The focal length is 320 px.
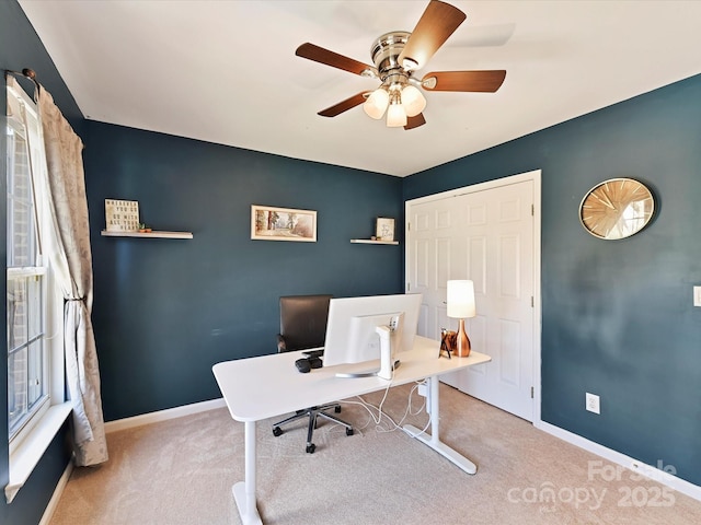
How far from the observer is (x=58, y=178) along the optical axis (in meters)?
1.65

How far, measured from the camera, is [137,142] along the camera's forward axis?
263cm

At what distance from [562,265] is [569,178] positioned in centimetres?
66

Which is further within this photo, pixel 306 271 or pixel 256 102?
pixel 306 271

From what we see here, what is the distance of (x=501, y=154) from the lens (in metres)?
2.95

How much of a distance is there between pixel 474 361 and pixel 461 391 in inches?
60.5

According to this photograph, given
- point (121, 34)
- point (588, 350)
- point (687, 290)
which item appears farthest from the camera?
point (588, 350)

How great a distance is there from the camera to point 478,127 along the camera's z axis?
2590 mm

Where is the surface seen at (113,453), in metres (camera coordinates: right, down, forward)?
(-1.65, 1.33, 2.23)

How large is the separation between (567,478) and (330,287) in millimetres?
2465

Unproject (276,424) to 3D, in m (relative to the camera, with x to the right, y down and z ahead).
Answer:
(-0.58, 1.27, 2.50)

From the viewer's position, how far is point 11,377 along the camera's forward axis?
1.34 m

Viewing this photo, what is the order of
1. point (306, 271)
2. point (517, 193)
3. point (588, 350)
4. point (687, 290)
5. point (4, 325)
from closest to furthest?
point (4, 325), point (687, 290), point (588, 350), point (517, 193), point (306, 271)

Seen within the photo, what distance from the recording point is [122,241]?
2.57 m

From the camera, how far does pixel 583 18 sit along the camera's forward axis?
1.42 m

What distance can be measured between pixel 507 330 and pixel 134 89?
3365mm

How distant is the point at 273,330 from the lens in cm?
321

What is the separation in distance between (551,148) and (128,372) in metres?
3.85

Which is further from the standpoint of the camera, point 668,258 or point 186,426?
point 186,426

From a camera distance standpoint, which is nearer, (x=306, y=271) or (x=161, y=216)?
(x=161, y=216)

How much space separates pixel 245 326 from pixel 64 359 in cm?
136

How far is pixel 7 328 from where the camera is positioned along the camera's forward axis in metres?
1.26

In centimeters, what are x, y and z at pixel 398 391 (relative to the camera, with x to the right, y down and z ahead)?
(49, 132, 329)
